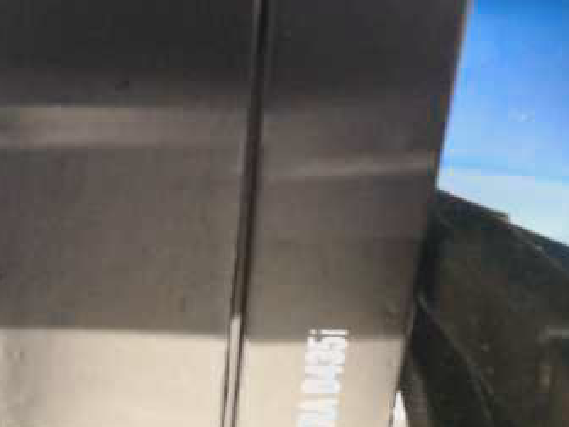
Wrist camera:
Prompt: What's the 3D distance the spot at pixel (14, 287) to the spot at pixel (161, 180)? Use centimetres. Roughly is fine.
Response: 2 centimetres

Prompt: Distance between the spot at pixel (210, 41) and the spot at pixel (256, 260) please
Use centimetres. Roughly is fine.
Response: 3 centimetres

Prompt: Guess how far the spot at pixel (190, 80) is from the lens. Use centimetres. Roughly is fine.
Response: 11 centimetres

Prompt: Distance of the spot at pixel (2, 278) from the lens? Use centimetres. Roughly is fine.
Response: 12 centimetres

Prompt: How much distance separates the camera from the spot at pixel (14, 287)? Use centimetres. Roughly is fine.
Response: 12 centimetres

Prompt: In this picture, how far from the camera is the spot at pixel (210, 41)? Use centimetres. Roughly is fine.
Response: 10 centimetres

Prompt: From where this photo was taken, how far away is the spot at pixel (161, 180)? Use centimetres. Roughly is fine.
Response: 11 centimetres

